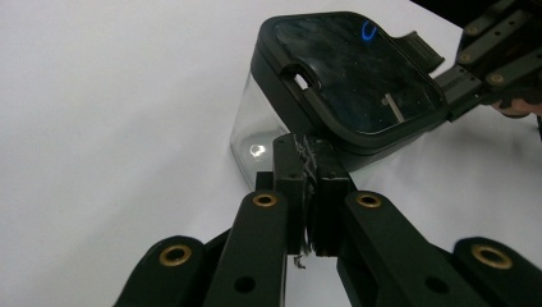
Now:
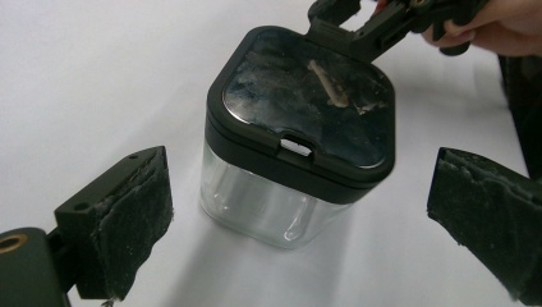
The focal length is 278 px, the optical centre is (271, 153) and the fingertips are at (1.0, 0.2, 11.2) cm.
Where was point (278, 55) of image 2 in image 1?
[349, 31]
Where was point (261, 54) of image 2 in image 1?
[336, 23]
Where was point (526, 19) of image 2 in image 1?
out of view
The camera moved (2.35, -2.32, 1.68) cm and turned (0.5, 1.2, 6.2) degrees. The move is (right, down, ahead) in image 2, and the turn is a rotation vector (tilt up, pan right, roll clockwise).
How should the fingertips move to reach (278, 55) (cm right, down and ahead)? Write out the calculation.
Match in image 1: (349, 31)
Lens distortion: small
Without the rotation = (349, 31) rotated by (-0.5, -1.2, -6.2) degrees = (329, 27)
Shift in x = 329 - 278 = 51 px
Pixels from centre = 329 - 271 = 58 px
Depth = (focal length * move right - pixels from centre * move ahead) / shift = (278 * 2.35 - 58 * 1.68) / 51 = (653.3 - 97.44) / 51 = 555.86 / 51 = 10.9 cm
Right of the camera = (x - centre x) * depth / focal length = (278 - 271) * 10.9 / 278 = 0.3 cm
Down from the camera = (y - centre y) * depth / focal length = (55 - 153) * 10.9 / 278 = -3.8 cm
Offset = (right, down, depth) - fingertips = (0.3, -3.8, 10.9) - (1.0, 0.2, 11.2) = (-0.7, -4.0, -0.3) cm
If I closed now, would that point be between the fingertips? no
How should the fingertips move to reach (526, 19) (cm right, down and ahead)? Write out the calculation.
Match in image 1: out of view, so can't triangulate
Depth by eye: about 18.7 cm
Right of the camera = (x - centre x) * depth / focal length = (526 - 271) * 18.7 / 278 = 17.2 cm
Down from the camera = (y - centre y) * depth / focal length = (19 - 153) * 18.7 / 278 = -9.0 cm
Offset = (right, down, depth) - fingertips = (17.2, -9.0, 18.7) - (1.0, 0.2, 11.2) = (16.2, -9.2, 7.5) cm
If I closed now, would that point be between the fingertips? no
